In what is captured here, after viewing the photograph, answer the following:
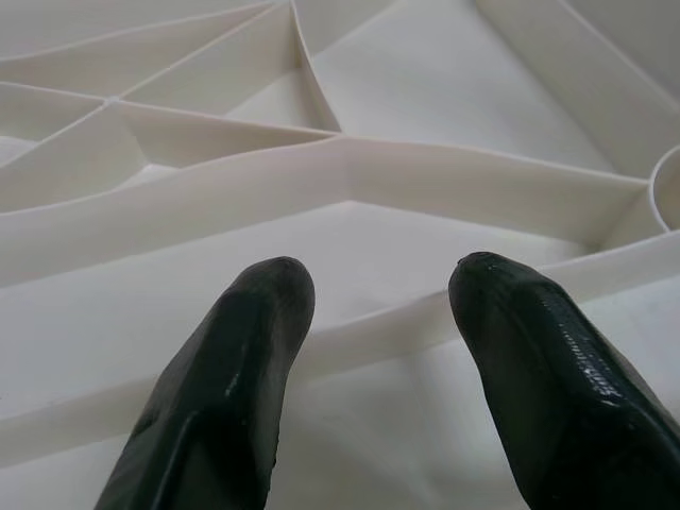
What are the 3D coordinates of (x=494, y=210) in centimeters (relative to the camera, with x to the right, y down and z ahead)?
(5.4, -1.6, 15.4)

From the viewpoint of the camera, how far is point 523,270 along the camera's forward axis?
0.262ft

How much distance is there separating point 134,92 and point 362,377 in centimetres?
14.6

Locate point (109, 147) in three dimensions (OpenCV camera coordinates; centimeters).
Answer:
(-9.3, -4.3, 17.2)

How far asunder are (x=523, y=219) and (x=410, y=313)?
66 millimetres

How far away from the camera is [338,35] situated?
0.738 ft

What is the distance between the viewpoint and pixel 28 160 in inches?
6.26

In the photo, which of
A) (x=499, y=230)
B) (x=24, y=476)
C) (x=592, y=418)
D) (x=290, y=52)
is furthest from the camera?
(x=290, y=52)

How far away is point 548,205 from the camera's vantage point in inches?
5.76

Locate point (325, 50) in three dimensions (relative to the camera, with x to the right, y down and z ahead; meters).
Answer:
(-0.009, -0.106, 0.222)

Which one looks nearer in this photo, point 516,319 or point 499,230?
point 516,319

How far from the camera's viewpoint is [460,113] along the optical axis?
19.1 cm

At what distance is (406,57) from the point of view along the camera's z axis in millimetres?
216

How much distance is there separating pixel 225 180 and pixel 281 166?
20 millimetres

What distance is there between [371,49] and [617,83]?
0.11m

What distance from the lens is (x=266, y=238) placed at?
159 mm

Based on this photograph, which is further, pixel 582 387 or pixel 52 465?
pixel 52 465

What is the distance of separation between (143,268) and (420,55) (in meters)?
0.16

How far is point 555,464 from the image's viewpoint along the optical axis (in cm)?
6.1

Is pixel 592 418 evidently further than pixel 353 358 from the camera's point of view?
No

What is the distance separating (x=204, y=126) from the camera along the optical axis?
166 mm

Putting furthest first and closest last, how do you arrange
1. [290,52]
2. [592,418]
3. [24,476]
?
[290,52] → [24,476] → [592,418]

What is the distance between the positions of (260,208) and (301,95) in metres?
0.08
